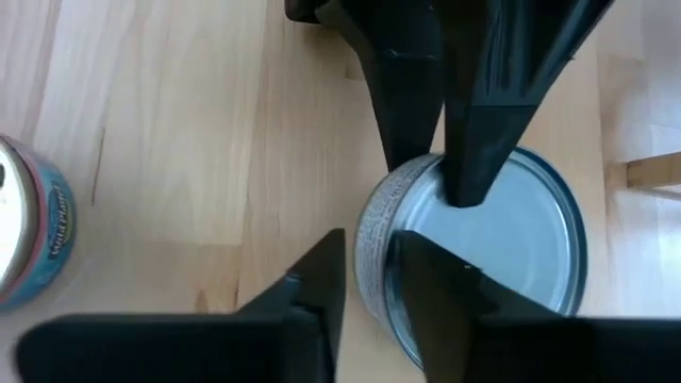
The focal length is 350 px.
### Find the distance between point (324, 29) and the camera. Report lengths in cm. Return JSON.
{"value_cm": 19.8}

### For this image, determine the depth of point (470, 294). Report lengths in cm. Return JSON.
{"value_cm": 6.6}

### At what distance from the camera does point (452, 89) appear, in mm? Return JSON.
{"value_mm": 110}

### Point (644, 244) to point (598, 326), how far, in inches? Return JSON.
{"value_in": 11.0}

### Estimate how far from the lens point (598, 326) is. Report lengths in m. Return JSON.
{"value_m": 0.035}

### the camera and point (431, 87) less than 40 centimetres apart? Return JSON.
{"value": true}

